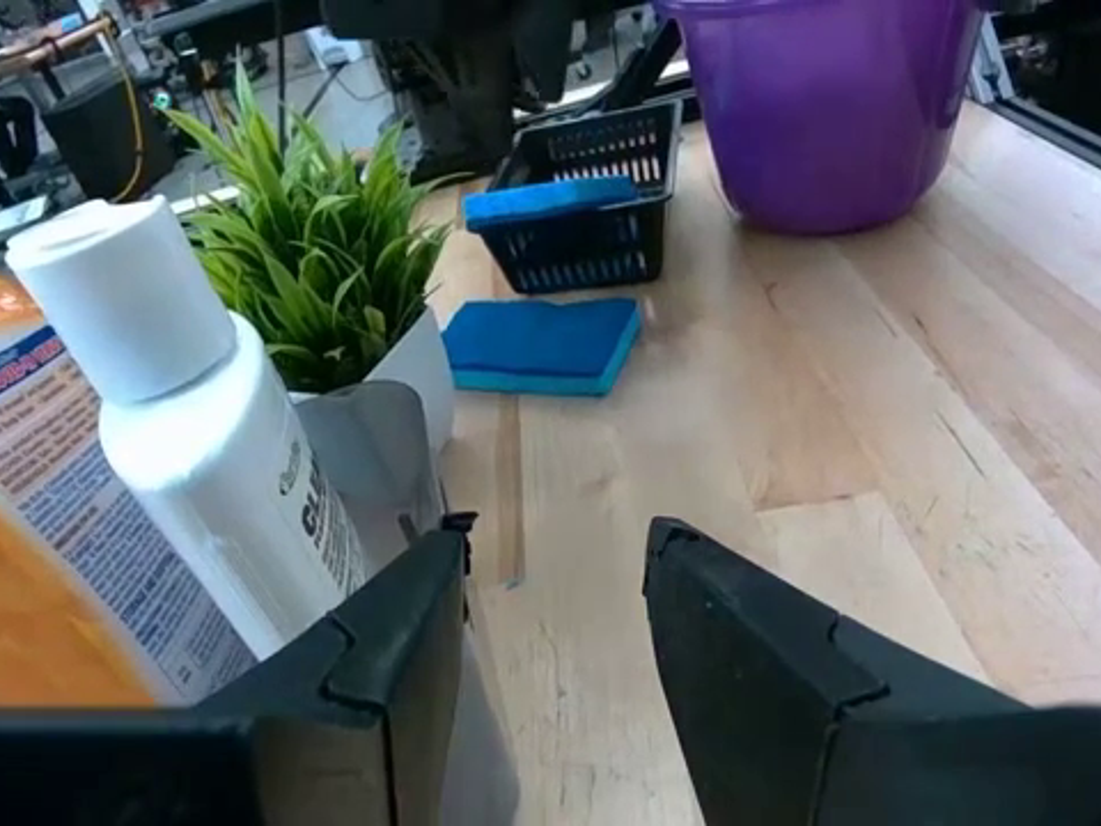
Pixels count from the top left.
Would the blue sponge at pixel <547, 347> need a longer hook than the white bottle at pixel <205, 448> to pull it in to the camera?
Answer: Yes.
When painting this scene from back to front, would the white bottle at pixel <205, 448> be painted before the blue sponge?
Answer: No.
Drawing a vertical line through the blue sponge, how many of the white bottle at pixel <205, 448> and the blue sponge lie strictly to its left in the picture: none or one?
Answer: One.
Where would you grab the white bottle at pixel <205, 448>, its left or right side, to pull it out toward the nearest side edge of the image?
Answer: Left.
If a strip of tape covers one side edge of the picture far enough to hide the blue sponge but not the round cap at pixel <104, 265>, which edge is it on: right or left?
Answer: Right.
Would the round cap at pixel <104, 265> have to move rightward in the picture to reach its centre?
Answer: Yes.
